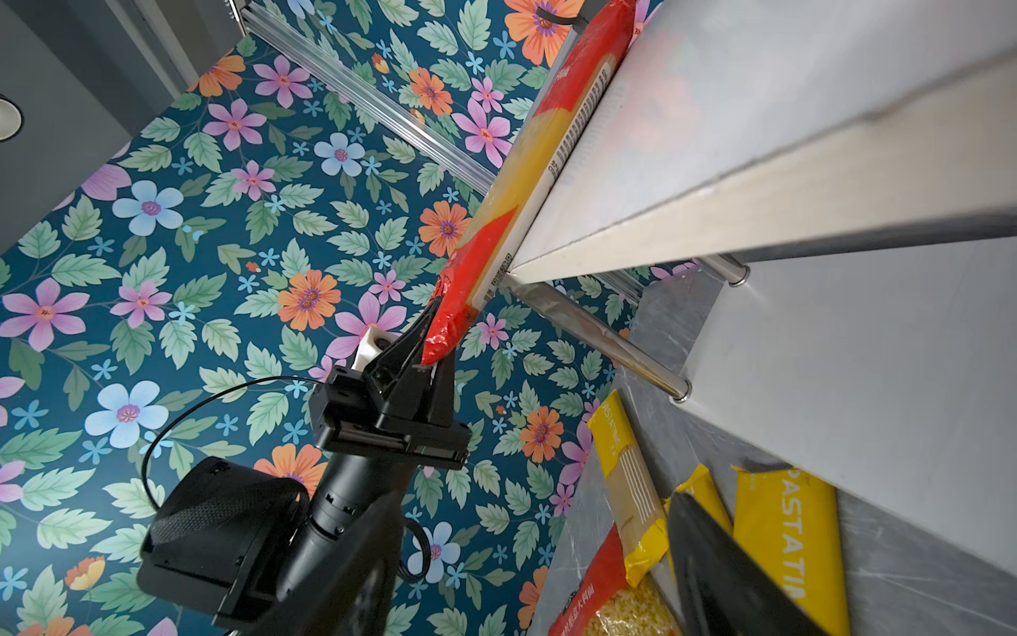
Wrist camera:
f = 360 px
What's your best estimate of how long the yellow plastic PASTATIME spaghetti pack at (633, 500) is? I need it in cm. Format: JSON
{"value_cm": 28.0}
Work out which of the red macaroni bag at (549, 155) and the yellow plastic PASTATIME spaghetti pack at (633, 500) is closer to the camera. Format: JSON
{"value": "red macaroni bag"}
